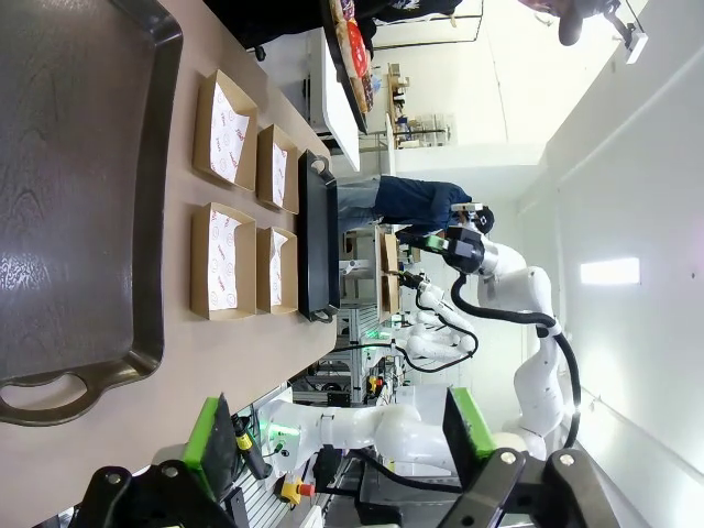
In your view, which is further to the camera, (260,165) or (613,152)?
(613,152)

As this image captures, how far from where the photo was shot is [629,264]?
2.364 metres

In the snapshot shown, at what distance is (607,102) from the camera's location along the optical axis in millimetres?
2428

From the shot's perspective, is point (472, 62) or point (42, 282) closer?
point (42, 282)

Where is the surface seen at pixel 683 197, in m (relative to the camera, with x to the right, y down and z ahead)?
(1.905, -0.420, 1.637)

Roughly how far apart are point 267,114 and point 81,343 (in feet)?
1.862

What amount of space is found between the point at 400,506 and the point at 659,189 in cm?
362.0

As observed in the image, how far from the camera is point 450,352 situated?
2.537 metres

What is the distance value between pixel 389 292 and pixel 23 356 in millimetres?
2607

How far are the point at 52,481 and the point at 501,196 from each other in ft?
17.315

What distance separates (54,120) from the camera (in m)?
0.258

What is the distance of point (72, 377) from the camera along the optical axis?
0.269m

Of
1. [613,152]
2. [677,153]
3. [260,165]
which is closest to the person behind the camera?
[260,165]

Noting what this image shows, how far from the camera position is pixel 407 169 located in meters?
4.714

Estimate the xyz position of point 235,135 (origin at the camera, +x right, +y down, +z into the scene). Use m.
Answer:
(-0.164, -0.205, 0.563)

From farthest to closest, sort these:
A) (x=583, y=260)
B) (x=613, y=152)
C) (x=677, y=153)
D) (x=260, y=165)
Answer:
1. (x=583, y=260)
2. (x=613, y=152)
3. (x=677, y=153)
4. (x=260, y=165)

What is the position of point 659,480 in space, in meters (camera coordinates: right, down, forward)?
(1.916, 1.268, 1.634)

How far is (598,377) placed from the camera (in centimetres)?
281.7

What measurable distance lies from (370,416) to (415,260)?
3759mm

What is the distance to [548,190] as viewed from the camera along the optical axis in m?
4.090

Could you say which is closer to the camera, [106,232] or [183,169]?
[106,232]

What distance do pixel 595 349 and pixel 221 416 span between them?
3.610 meters

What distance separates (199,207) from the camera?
50.6cm
